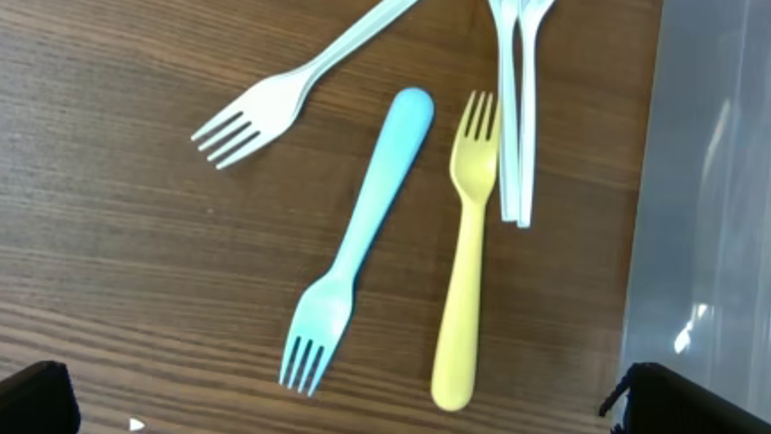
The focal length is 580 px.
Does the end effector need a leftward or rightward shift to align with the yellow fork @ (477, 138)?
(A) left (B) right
B
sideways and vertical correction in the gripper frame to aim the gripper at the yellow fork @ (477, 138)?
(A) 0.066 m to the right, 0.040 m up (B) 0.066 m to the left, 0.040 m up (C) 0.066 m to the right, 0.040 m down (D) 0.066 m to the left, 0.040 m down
C
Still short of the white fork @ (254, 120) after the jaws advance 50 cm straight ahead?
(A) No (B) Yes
A
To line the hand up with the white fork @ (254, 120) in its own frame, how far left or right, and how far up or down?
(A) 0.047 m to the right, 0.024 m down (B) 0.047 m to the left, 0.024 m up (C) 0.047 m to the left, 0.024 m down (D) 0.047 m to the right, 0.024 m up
C
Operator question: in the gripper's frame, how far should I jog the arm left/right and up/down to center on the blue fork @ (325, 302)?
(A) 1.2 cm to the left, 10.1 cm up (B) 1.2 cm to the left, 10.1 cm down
B
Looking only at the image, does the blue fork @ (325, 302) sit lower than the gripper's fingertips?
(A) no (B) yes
A
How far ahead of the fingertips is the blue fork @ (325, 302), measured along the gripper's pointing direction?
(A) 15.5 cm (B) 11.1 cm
A
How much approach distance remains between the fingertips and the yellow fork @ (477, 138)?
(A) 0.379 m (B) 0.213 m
B
